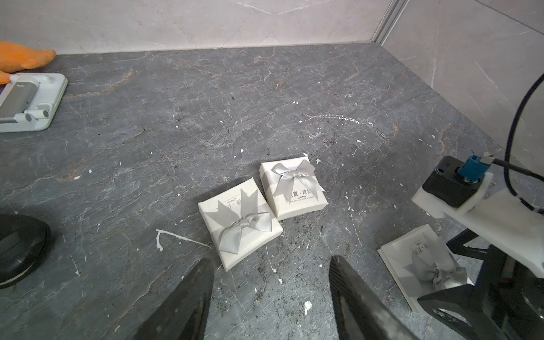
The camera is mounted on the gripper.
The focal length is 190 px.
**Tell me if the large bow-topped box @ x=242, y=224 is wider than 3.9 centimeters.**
Yes.

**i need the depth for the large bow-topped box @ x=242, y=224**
Roughly 8.3 inches.

